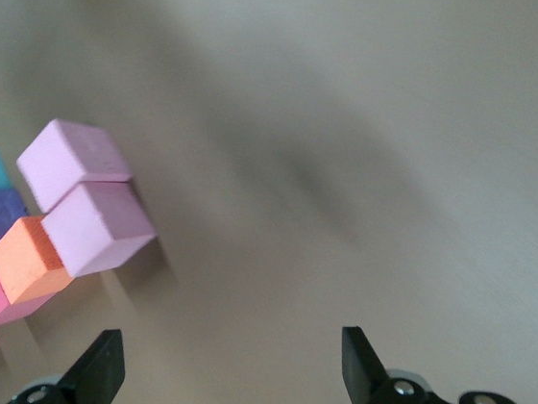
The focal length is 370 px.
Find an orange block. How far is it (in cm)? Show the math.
Position in the image: (26, 263)
Edge pixels: (10, 229), (43, 296)
Apparent size = sqrt((43 - 10)**2 + (296 - 229)**2) = 75 px
True size ~ 7.6 cm
Distance = focal length * true size / apparent size = 370 * 7.6 / 75 = 37.5 cm
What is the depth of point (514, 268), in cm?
25.6
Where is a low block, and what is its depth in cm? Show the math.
Position in the image: (98, 227)
Edge pixels: (57, 249), (137, 203)
Apparent size = sqrt((137 - 57)**2 + (249 - 203)**2) = 92 px
True size ~ 8.1 cm
Distance = focal length * true size / apparent size = 370 * 8.1 / 92 = 32.6 cm
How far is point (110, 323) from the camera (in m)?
0.384
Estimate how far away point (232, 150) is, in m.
0.331
